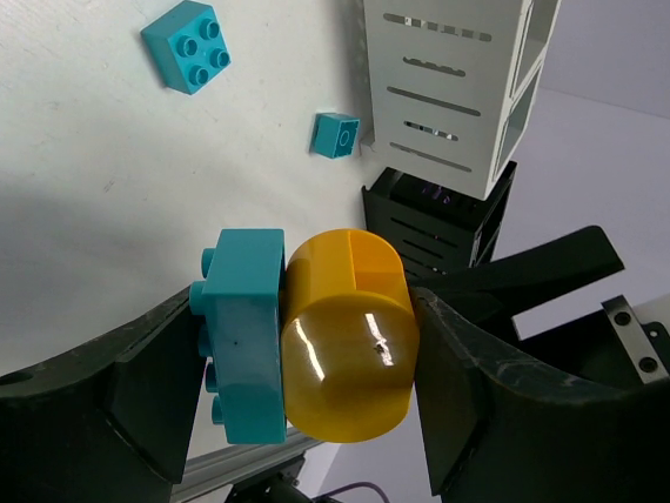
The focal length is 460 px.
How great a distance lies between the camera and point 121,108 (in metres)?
0.222

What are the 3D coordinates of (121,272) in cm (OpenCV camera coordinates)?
(-12.4, 1.2, 26.5)

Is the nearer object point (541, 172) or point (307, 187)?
point (307, 187)

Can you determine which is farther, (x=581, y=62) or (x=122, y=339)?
(x=581, y=62)

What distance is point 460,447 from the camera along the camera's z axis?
0.297ft

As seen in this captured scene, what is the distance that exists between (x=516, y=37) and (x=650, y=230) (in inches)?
25.35

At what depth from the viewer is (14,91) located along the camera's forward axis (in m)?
0.179

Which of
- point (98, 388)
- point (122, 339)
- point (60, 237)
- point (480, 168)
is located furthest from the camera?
point (480, 168)

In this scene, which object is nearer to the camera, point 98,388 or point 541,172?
point 98,388

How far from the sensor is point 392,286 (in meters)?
0.127

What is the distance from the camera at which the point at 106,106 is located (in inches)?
8.45

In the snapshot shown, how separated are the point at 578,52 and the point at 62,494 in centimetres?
87.4

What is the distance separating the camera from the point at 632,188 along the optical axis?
790 mm

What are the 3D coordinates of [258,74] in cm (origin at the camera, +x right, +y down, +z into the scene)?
(-5.0, -11.4, 29.3)

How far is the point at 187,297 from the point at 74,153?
5.13 inches

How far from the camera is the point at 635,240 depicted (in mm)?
775

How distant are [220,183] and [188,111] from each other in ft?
0.195

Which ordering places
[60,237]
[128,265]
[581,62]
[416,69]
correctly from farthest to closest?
[581,62], [416,69], [128,265], [60,237]

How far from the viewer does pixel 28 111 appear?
18.7cm

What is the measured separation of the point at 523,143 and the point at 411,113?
1.866 feet

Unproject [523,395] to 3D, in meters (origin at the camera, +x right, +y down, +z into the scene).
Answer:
(0.026, 0.020, 0.063)

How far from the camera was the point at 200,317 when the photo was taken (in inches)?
5.17

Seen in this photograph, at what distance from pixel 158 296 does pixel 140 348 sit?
222 millimetres
